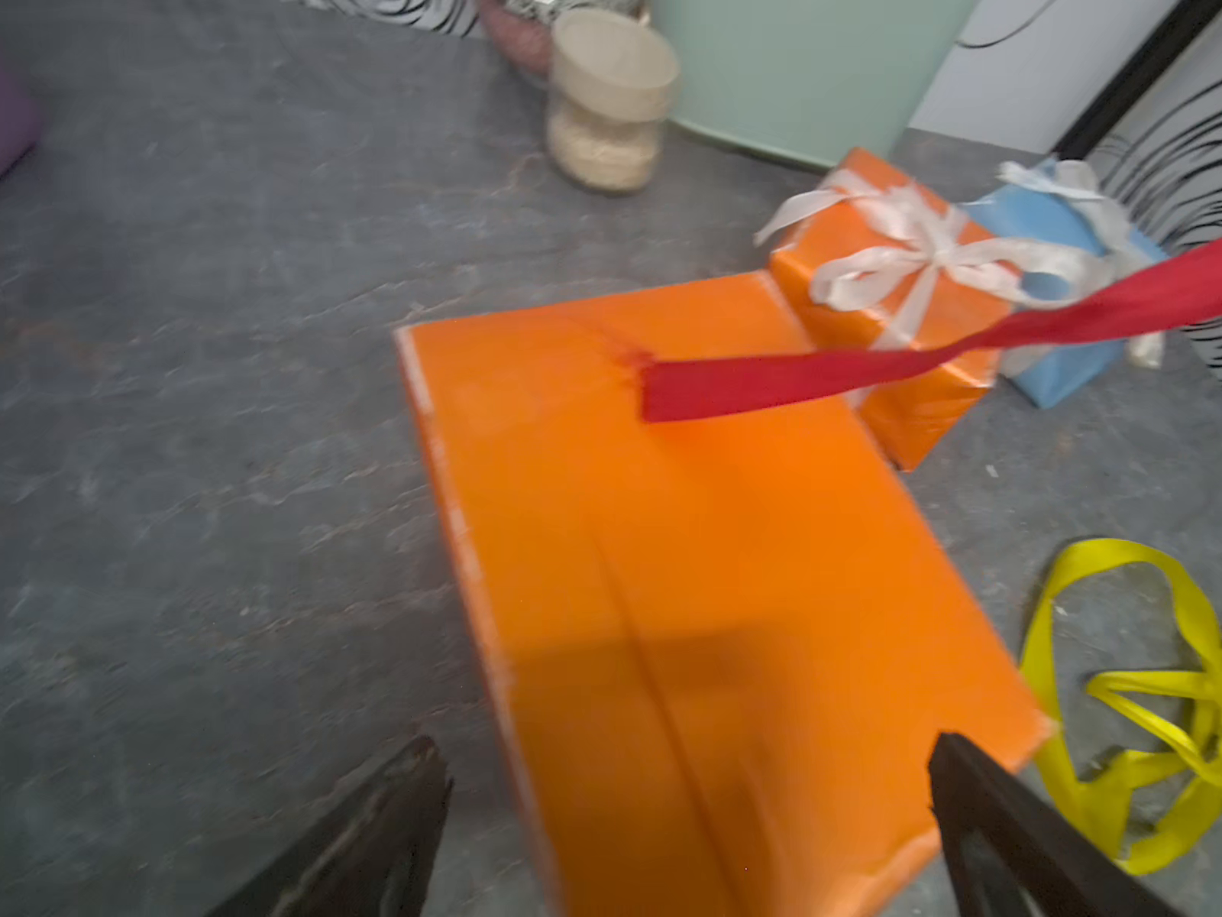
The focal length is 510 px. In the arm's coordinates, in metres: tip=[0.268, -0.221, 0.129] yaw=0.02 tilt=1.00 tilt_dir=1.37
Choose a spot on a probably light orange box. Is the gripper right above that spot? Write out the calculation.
Probably light orange box: at (737, 641)
Where the gripper would land: (645, 755)
Offset right in the picture: about 0.023 m
Offset up in the picture: about 0.025 m
Picture right, in the arm's axes = (cos(yaw), sin(yaw)) = (cos(0.02), sin(0.02)) = (1.000, 0.020)
Picture up, in the arm's axes = (-sin(yaw), cos(yaw)) = (-0.020, 1.000)
Move = offset right * picture right + offset up * picture up = 0.023 * (1.000, 0.020) + 0.025 * (-0.020, 1.000) = (0.022, 0.025) m
New position = tip + move = (0.268, -0.221) + (0.022, 0.025) = (0.290, -0.196) m
Length of the move = sqrt(0.022^2 + 0.025^2) = 0.033 m
Lined up (within 0.02 m)? 0.033 >= 0.02, so no
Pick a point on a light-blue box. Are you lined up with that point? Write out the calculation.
Light-blue box: at (1017, 212)
Where the gripper would land: (645, 755)
Offset right in the picture: about 0.261 m
Offset up in the picture: about 0.310 m
Picture right, in the arm's axes = (cos(yaw), sin(yaw)) = (cos(0.02), sin(0.02)) = (1.000, 0.020)
Picture up, in the arm's axes = (-sin(yaw), cos(yaw)) = (-0.020, 1.000)
Move = offset right * picture right + offset up * picture up = 0.261 * (1.000, 0.020) + 0.310 * (-0.020, 1.000) = (0.255, 0.315) m
New position = tip + move = (0.268, -0.221) + (0.255, 0.315) = (0.523, 0.094) m
Length of the move = sqrt(0.255^2 + 0.315^2) = 0.405 m
Lined up (within 0.02 m)? 0.405 >= 0.02, so no
